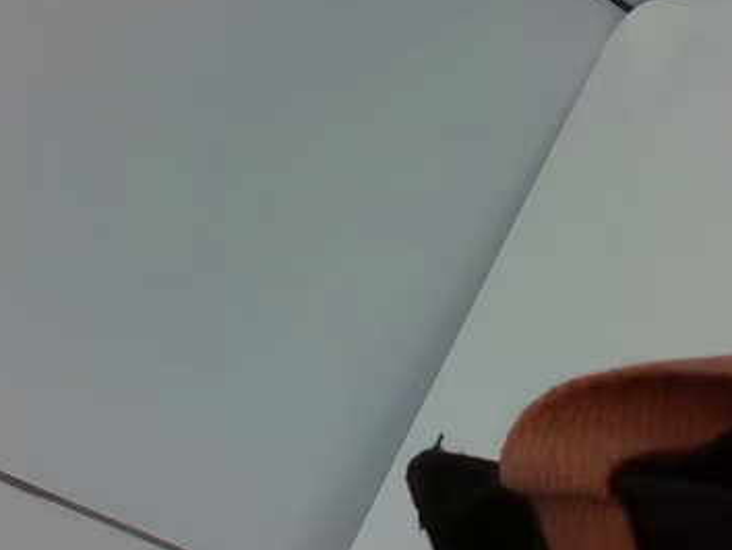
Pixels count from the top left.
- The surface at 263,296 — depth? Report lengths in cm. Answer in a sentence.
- The surface at 263,296 lies at roughly 69.8 centimetres from the camera.
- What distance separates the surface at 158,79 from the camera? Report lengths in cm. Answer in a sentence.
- The surface at 158,79 lies at roughly 66.3 centimetres from the camera.
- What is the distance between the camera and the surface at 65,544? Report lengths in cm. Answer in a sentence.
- Relative to the camera, the surface at 65,544 sits at a depth of 67.5 centimetres.
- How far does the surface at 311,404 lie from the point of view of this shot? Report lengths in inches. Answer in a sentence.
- From the viewpoint of this photo, the surface at 311,404 is 28.2 inches away.
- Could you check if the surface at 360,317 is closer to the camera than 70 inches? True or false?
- True.
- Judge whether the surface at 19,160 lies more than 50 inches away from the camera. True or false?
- False.
